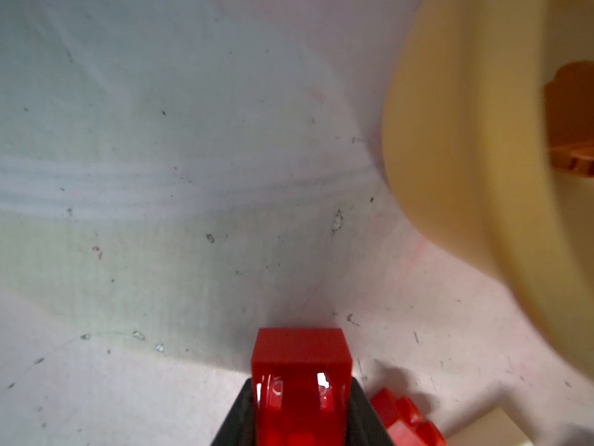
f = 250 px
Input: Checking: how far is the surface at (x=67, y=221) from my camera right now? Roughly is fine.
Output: 9 centimetres.
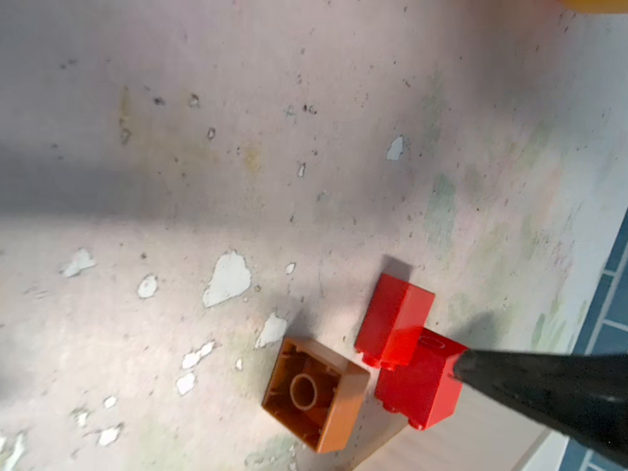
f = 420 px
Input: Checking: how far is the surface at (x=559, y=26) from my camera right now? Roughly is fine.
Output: 29 centimetres.
